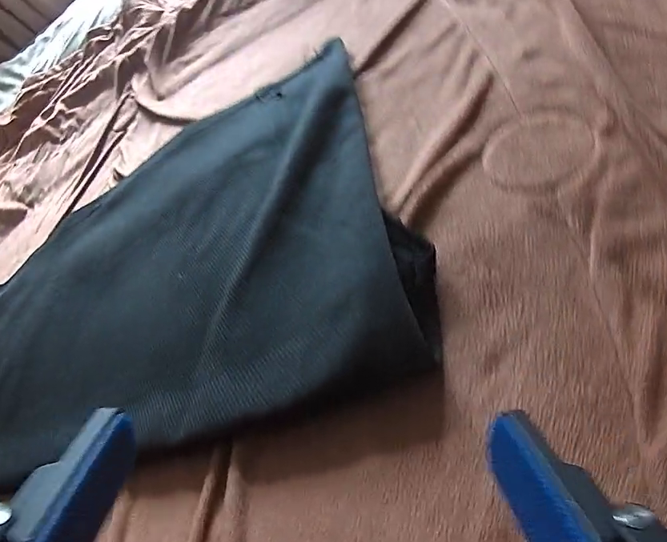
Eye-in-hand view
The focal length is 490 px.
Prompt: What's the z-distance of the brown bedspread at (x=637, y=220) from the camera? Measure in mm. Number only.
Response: 174

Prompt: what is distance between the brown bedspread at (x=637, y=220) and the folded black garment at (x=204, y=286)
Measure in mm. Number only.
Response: 225

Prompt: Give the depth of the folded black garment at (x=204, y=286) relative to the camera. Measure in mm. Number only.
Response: 280

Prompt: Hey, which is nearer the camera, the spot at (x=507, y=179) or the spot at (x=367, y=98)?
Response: spot at (x=507, y=179)

